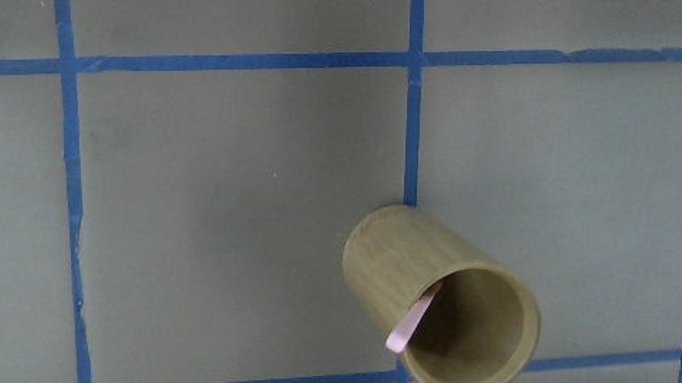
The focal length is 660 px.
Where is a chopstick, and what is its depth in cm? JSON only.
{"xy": [413, 319], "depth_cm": 36.5}
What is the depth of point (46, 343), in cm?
46.7
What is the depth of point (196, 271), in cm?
46.9
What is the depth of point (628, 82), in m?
0.479
